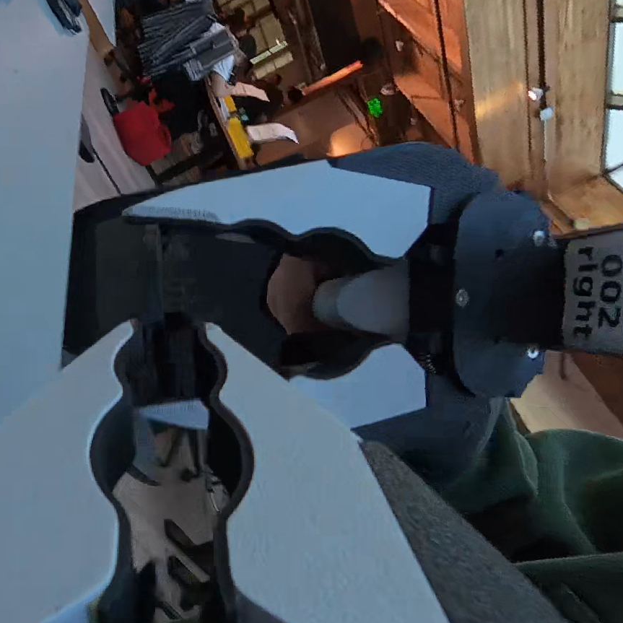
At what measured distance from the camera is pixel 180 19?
4.742 m

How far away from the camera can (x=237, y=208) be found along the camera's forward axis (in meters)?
0.173

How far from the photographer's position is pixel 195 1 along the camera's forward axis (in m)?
4.838

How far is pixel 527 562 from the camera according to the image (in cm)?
33.2

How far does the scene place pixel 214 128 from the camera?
489.5 centimetres

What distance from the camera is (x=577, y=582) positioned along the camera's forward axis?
12.31 inches

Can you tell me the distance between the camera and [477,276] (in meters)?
0.222

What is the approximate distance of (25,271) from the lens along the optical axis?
1.453 feet
